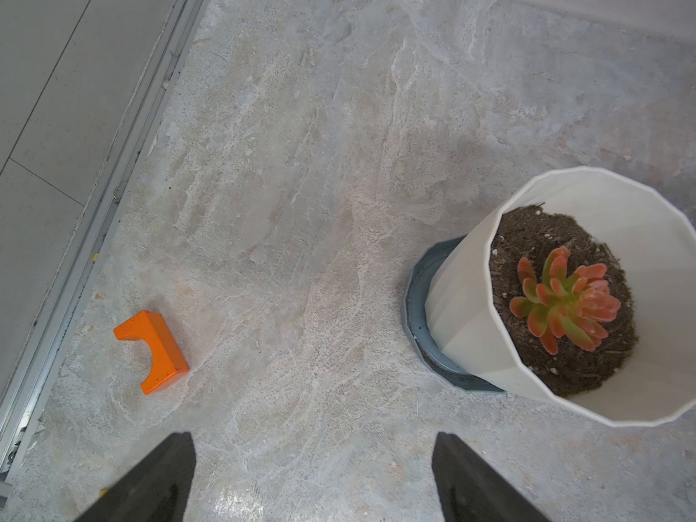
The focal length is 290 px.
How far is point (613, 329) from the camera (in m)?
0.20
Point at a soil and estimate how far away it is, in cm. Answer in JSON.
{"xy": [532, 231], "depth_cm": 21.7}
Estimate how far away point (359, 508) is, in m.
0.25
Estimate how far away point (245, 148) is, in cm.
31.9
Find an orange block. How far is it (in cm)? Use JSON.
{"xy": [146, 326], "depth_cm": 25.1}
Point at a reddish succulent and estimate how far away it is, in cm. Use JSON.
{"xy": [564, 304], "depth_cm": 18.9}
